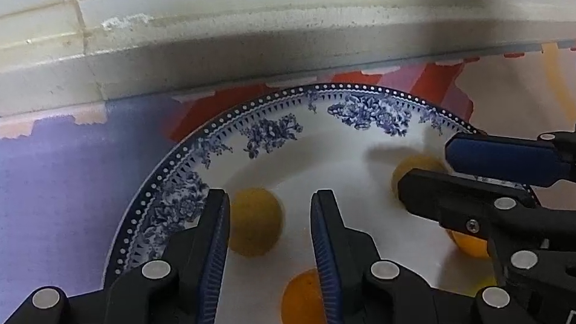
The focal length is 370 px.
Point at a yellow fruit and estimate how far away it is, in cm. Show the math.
Position in the image: (255, 220)
Edges: (256, 257), (258, 188)
Span in the image = √((258 - 256)² + (257 - 188)²) = 69 px
Actual span ≈ 2.9 cm
Depth = focal length × actual span / span in the image = 370 × 2.9 / 69 = 15.6 cm
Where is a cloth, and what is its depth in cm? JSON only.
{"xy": [33, 191], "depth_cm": 14.4}
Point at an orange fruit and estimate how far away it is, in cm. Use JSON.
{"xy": [305, 316], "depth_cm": 11.3}
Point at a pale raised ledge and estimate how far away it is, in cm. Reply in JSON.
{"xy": [214, 34], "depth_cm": 16.2}
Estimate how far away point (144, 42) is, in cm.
15.4
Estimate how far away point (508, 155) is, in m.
0.13
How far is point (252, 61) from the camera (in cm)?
17.9
